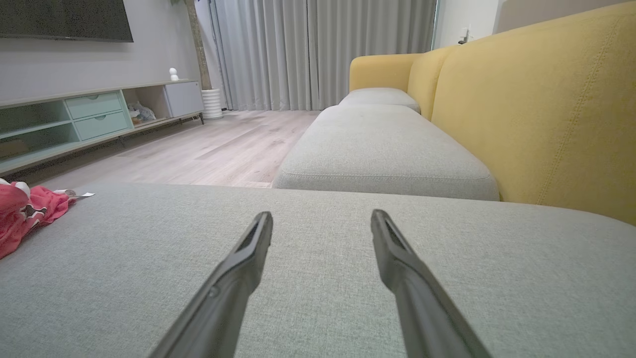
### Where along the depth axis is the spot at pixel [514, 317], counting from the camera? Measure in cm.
Close to 19.8 cm.

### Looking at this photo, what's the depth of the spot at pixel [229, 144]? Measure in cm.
209.9 cm or so.

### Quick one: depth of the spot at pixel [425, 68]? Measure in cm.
169.2 cm.

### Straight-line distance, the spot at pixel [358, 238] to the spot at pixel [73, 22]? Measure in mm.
Roughly 2764 mm.

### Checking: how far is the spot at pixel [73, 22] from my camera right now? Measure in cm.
Roughly 173.2 cm from the viewpoint.

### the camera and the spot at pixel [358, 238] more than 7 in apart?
Yes

